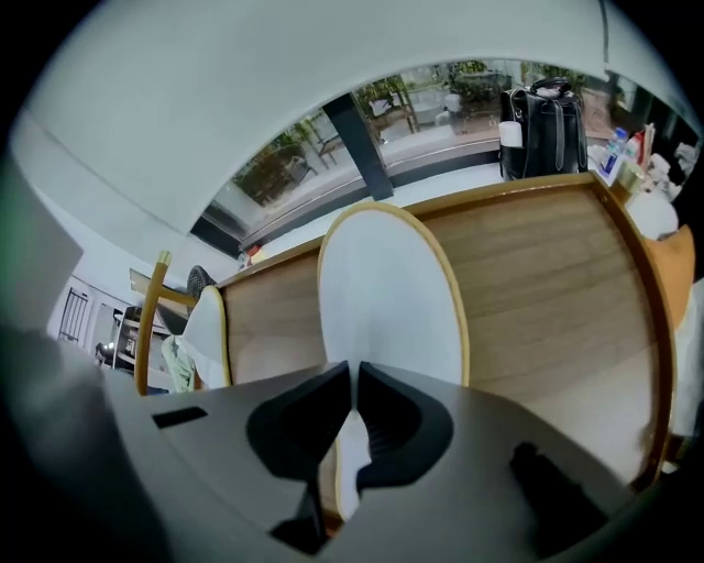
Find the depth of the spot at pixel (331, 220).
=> The spot at pixel (331, 220) lies at roughly 662 mm from the camera.
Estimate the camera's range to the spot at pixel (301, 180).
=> Along the camera's viewing axis, the spot at pixel (301, 180) is 743 mm out.
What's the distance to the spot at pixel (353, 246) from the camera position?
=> The depth of the spot at pixel (353, 246) is 128 mm.
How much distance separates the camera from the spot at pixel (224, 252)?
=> Relative to the camera, the spot at pixel (224, 252) sits at a depth of 832 mm.
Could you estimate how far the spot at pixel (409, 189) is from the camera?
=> The spot at pixel (409, 189) has a depth from the camera of 537 mm.
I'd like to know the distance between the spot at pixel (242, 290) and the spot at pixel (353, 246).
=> The straight-line distance between the spot at pixel (242, 290) and the spot at pixel (353, 246) is 216 mm.
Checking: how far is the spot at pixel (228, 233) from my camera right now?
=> The spot at pixel (228, 233) appears at a camera distance of 851 mm.
